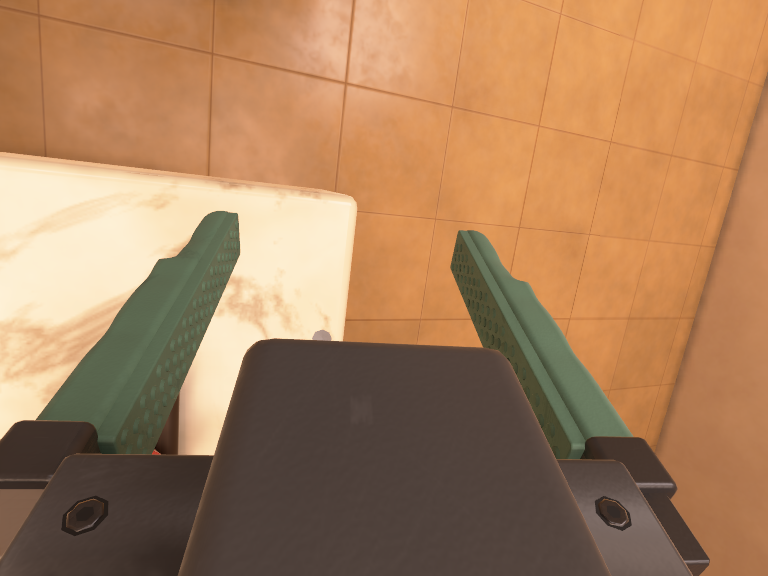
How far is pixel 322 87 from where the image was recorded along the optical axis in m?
1.109

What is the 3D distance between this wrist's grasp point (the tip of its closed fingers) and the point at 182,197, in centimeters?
13.1

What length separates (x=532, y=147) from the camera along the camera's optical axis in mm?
1396

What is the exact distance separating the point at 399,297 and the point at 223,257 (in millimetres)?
1217

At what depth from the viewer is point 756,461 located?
1.727 meters

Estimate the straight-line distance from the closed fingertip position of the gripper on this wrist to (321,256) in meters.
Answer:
0.121

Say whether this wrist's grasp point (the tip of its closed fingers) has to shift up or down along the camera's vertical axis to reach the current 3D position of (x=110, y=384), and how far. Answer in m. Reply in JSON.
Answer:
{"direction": "down", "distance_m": 0.036}

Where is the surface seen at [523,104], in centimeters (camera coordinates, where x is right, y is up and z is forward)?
(42.7, 56.1, 134.3)

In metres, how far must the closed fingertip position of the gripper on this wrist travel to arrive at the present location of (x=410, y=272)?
1.180

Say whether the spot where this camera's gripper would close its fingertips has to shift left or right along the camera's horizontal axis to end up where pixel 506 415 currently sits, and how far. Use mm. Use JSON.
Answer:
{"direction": "right", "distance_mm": 25}

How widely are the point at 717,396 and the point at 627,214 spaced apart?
92.0 centimetres

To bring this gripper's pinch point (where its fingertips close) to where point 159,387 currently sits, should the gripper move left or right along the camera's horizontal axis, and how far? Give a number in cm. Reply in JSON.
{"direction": "left", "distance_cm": 3.4}

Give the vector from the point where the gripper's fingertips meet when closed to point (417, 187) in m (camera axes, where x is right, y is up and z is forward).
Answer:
(0.111, 0.275, 1.112)

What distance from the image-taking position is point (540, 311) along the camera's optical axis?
12.2 centimetres

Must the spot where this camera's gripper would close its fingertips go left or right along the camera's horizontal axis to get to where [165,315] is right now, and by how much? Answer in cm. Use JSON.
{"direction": "left", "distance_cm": 3.8}

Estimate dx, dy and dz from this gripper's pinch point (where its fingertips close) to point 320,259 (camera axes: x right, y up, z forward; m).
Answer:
(-0.028, 0.001, 0.118)

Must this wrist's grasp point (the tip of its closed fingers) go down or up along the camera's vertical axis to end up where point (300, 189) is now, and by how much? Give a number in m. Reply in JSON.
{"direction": "up", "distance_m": 0.045}

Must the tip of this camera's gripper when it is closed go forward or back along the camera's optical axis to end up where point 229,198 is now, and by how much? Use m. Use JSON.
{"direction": "forward", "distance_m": 0.087}

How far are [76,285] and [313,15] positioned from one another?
1052 millimetres

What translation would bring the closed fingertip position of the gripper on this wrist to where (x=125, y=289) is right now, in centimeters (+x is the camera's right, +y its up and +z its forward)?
(-13.2, -1.9, 7.9)
